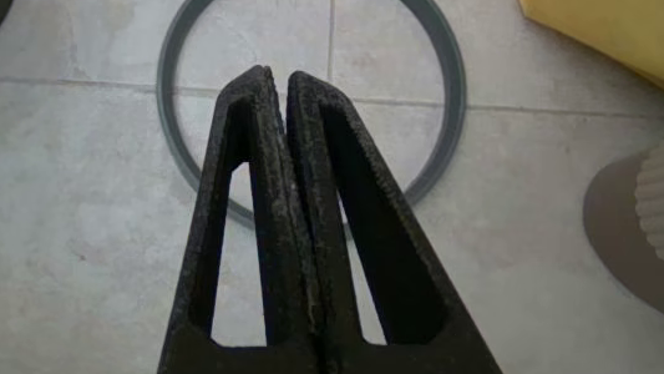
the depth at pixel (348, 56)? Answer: 68.7 cm
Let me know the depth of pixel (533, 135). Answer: 70.0 cm
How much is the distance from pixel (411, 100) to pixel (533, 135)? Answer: 10.6 cm
